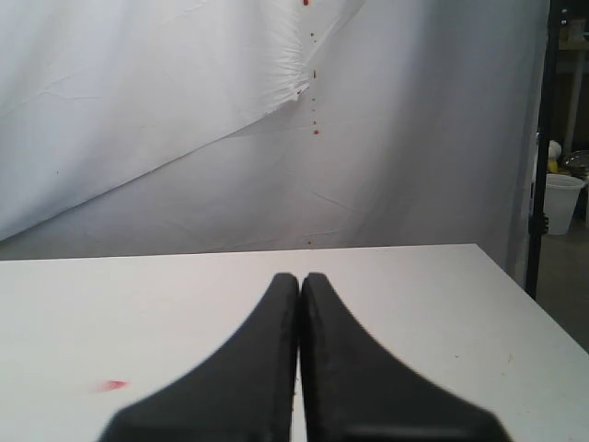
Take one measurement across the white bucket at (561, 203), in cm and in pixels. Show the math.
Actual size ≈ 33.0 cm
Opposite edges: (560, 235), (565, 175)
Size in the image = √((565 − 560)² + (235 − 175)²) = 60 px
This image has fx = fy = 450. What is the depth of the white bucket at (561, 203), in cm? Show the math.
Depth = focal length × actual size / size in the image = 450 × 33.0 / 60 = 247.5 cm
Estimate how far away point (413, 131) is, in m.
0.953
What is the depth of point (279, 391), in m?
0.063
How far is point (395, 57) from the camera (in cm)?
90.5
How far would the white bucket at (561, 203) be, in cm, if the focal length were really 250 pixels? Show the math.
Depth = focal length × actual size / size in the image = 250 × 33.0 / 60 = 137.5 cm
